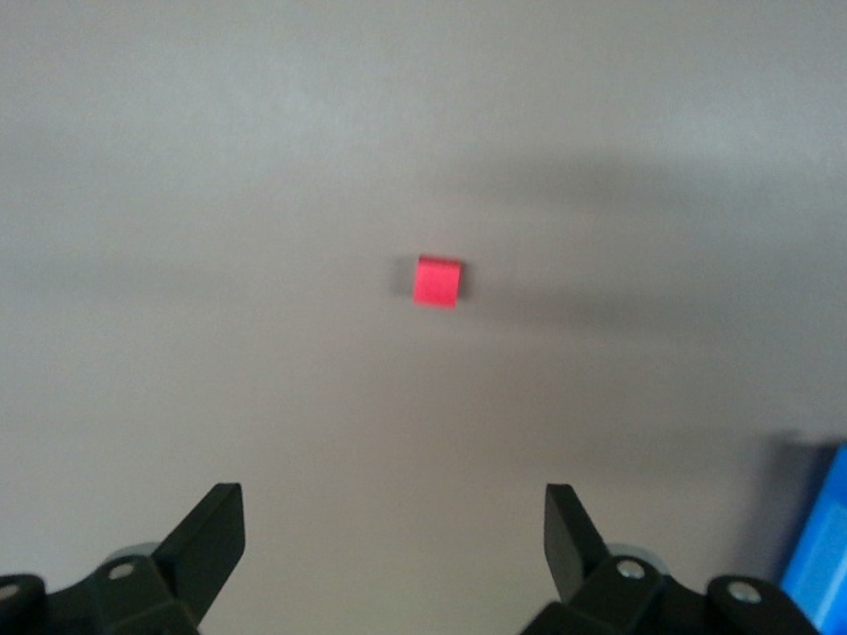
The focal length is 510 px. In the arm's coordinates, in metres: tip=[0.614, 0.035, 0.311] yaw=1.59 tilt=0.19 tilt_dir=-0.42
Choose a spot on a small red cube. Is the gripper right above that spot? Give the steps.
Small red cube: at (437, 278)
Going straight down, the gripper lands at: (442, 305)
Offset right in the image ≈ -0.002 m
Offset up in the image ≈ 0.031 m
Image right, in the arm's axes = (cos(yaw), sin(yaw)) = (cos(1.59), sin(1.59)) = (-0.019, 1.000)
Image up, in the arm's axes = (-sin(yaw), cos(yaw)) = (-1.000, -0.019)
Move = offset right × image right + offset up × image up = -0.002 × (-0.019, 1.000) + 0.031 × (-1.000, -0.019) = (-0.031, -0.003) m
New position = tip + move = (0.614, 0.035) + (-0.031, -0.003) = (0.583, 0.032) m
Distance to move = √((-0.031)² + (-0.003)²) = 0.031 m
Lined up (within 0.02 m)? 0.031 ≥ 0.02, so no
